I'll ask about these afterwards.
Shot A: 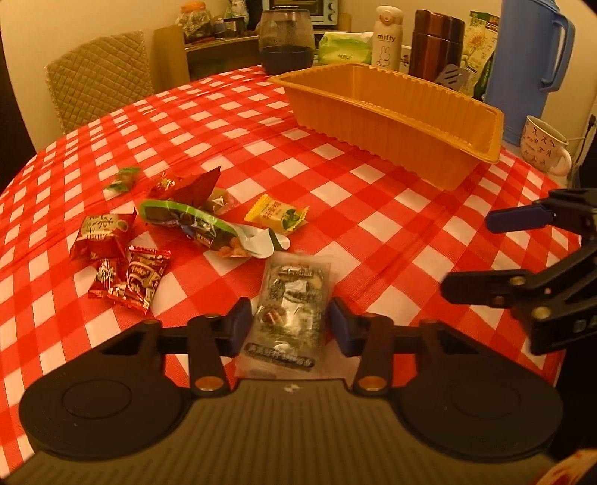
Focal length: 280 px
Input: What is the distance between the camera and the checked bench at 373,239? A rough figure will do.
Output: 21cm.
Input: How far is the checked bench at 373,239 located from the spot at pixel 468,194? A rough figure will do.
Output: 14cm.
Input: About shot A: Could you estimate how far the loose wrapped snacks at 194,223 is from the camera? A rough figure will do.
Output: 19cm.
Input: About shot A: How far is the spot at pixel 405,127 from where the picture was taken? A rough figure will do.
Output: 23cm.
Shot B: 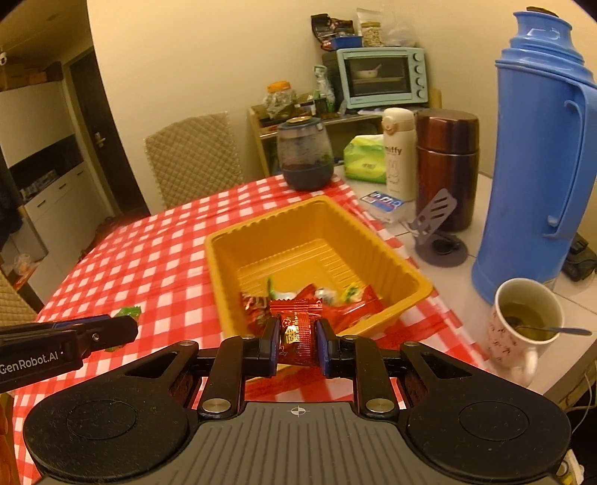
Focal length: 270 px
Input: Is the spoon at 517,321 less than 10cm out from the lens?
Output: No.
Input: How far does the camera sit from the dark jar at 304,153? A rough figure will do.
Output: 58cm.
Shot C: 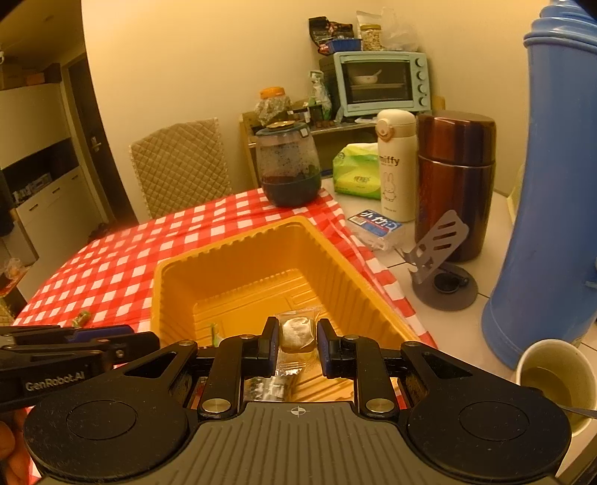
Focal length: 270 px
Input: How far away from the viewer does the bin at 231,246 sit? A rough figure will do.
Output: 36cm.
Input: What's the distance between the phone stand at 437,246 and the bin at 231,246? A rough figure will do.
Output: 25cm.
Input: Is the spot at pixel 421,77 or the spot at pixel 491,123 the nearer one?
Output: The spot at pixel 491,123.
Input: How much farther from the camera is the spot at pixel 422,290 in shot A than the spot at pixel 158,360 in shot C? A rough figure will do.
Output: 10cm.
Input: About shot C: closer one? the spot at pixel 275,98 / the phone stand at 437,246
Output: The phone stand at 437,246.
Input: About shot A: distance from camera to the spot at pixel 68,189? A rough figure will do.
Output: 27cm.
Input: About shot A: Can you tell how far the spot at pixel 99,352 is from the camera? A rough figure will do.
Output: 6cm.
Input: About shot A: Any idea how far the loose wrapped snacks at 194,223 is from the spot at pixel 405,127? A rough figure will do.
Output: 20cm.
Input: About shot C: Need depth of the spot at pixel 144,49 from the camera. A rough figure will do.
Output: 95cm.
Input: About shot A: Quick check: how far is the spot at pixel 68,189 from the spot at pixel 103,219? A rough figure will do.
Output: 16cm.
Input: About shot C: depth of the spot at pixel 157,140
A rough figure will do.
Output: 104cm.
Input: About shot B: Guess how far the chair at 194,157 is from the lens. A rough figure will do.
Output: 118cm.
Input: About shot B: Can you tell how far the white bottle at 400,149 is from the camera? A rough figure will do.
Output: 47cm.
